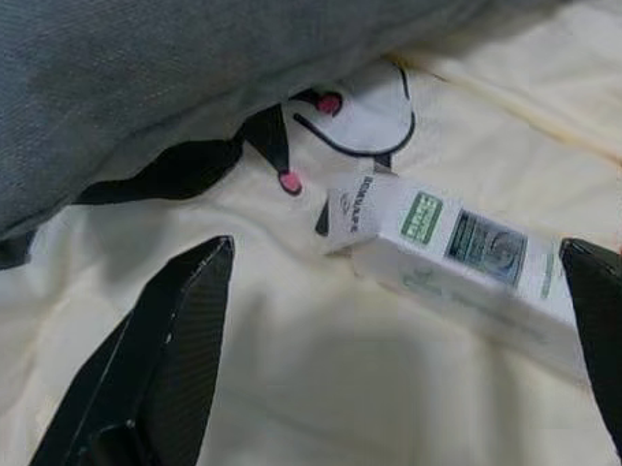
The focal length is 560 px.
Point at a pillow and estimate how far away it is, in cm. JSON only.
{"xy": [133, 4], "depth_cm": 12.0}
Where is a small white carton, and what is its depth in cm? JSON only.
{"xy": [492, 276], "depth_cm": 16.8}
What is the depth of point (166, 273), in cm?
9.1
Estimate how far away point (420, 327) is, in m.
0.187
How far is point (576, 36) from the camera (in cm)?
23.2
